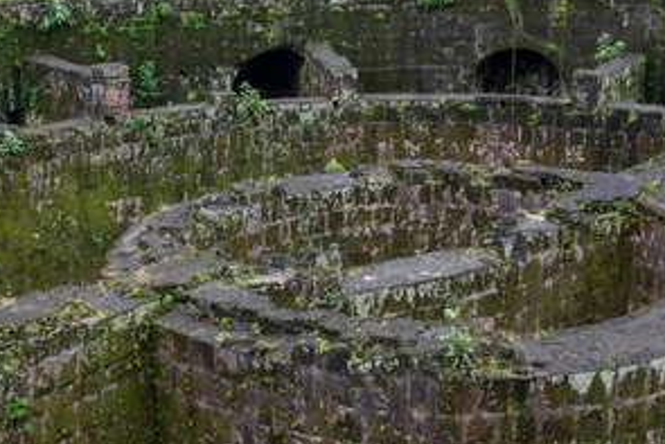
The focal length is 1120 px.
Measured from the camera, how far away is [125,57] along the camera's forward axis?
22.3m

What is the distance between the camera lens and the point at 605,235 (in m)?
12.6

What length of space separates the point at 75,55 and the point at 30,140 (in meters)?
6.77

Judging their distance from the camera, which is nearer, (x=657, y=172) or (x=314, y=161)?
(x=657, y=172)

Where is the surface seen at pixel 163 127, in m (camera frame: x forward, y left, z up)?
(16.80, 2.54, 1.42)

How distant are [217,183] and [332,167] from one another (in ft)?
8.56

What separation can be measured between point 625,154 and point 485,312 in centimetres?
726

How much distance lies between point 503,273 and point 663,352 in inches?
118

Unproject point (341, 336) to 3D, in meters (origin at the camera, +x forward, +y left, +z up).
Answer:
(8.55, -0.07, -0.87)

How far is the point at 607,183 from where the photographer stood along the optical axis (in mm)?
13405

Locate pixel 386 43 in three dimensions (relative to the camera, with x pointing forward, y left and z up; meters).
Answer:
(23.76, -1.13, 3.75)

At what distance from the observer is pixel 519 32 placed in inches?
937

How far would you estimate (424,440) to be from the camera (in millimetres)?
8338

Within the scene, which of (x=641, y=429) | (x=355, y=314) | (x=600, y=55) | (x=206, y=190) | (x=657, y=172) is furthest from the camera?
(x=600, y=55)

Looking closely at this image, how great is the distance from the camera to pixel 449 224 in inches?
579

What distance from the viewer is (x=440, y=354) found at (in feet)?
27.2

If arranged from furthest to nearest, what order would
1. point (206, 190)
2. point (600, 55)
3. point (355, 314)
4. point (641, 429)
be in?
point (600, 55) → point (206, 190) → point (355, 314) → point (641, 429)

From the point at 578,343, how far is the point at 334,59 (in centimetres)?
1252

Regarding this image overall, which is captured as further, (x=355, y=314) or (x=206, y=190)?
(x=206, y=190)

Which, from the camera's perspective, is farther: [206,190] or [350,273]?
[206,190]

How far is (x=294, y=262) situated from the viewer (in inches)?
418

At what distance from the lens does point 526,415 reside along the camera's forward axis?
8.28m

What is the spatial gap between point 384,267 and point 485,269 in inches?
41.1
